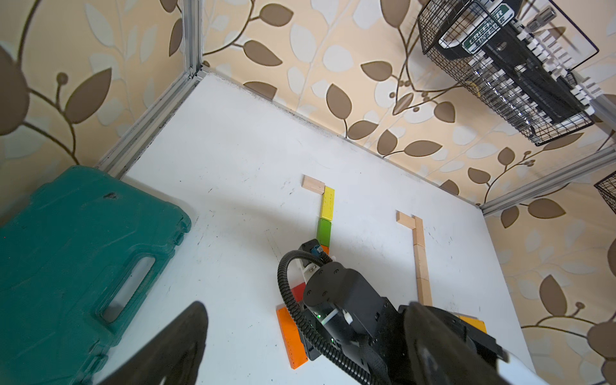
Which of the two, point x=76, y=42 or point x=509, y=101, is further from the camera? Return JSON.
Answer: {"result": "point x=509, y=101"}
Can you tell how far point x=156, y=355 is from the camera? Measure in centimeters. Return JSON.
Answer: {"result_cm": 6.6}
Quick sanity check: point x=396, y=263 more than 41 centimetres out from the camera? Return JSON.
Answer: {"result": true}
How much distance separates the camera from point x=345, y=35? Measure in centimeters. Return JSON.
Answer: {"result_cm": 52.9}
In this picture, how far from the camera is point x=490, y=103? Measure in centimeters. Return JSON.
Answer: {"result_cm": 43.8}
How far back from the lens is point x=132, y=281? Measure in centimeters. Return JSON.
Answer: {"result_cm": 33.0}
